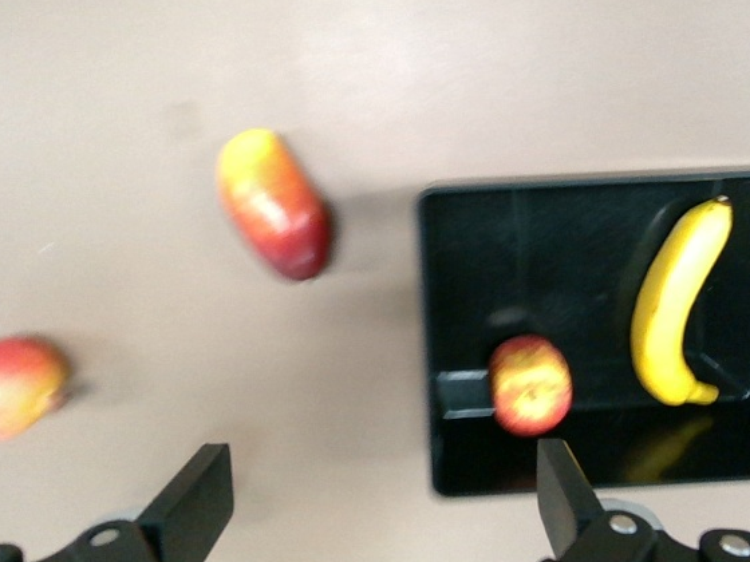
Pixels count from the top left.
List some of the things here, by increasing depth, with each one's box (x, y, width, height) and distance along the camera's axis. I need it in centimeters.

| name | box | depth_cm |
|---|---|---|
| red yellow apple | [217, 128, 115, 153] | 37.7 |
| red yellow apple | [489, 335, 84, 101] | 41.8 |
| yellow banana | [631, 195, 102, 210] | 42.8 |

